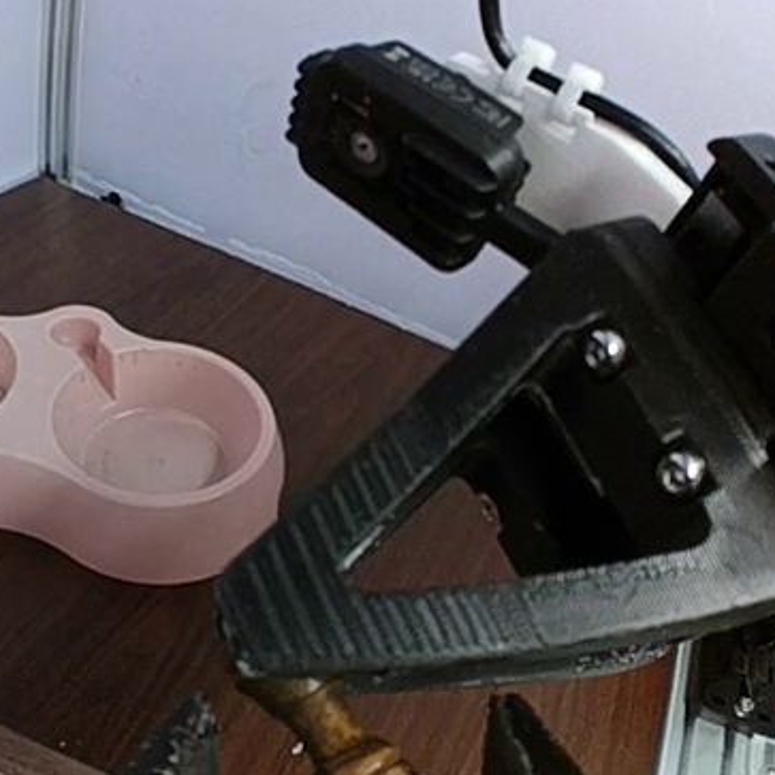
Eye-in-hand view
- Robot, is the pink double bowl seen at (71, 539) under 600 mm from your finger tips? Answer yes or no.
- yes
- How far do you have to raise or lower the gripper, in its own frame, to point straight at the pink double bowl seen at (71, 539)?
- down 154 mm
